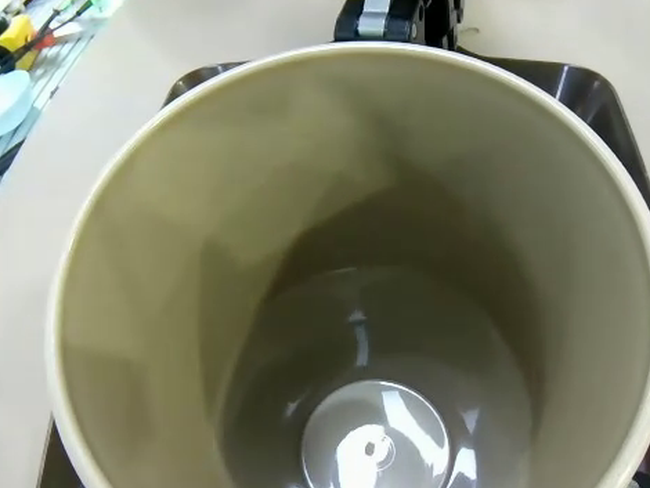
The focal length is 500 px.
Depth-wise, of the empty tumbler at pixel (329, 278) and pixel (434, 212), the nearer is pixel (434, 212).
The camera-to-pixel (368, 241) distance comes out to 0.154 m.
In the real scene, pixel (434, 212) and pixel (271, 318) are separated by 0.061 m, point to point.
